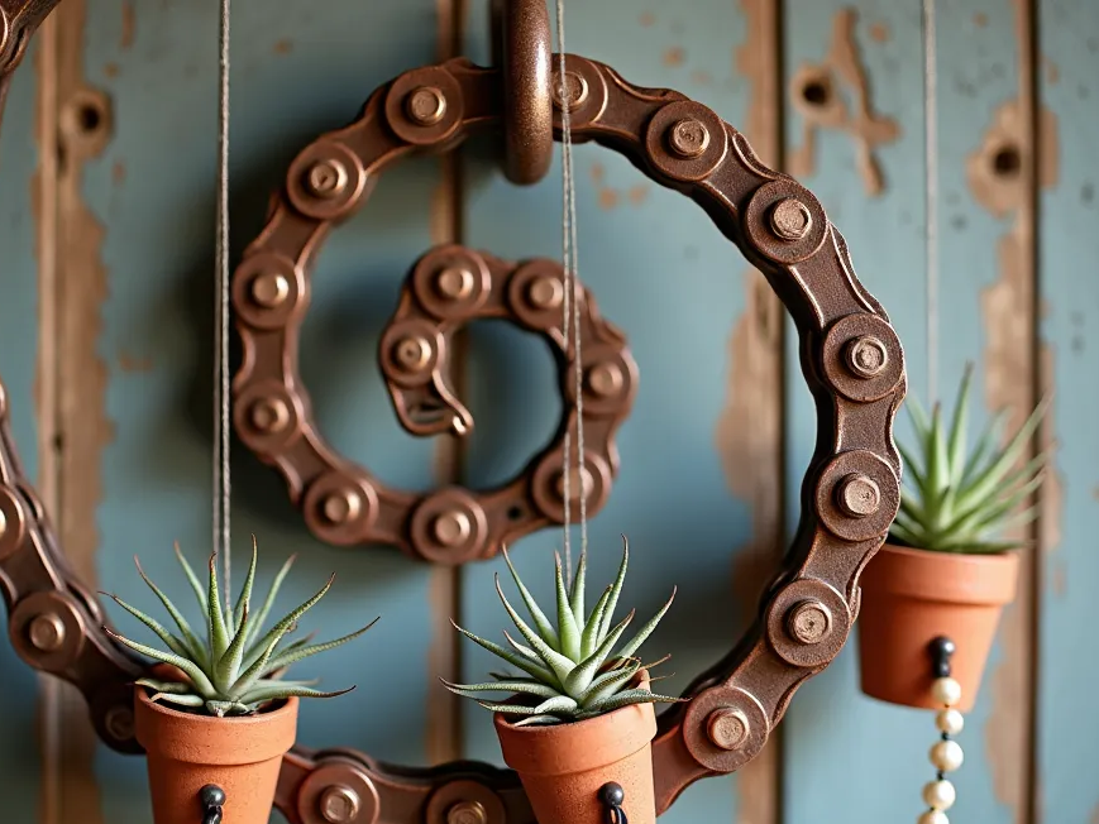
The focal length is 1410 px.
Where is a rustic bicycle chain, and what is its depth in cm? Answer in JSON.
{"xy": [421, 391], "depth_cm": 28.8}
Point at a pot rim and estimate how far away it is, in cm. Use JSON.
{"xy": [214, 733], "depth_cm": 25.1}
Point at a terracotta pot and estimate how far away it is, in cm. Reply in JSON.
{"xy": [581, 777], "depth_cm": 24.6}
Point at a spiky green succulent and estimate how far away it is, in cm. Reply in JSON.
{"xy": [229, 646], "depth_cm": 25.4}
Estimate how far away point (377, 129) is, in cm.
27.6
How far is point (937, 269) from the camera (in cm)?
30.4
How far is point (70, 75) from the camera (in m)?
0.30
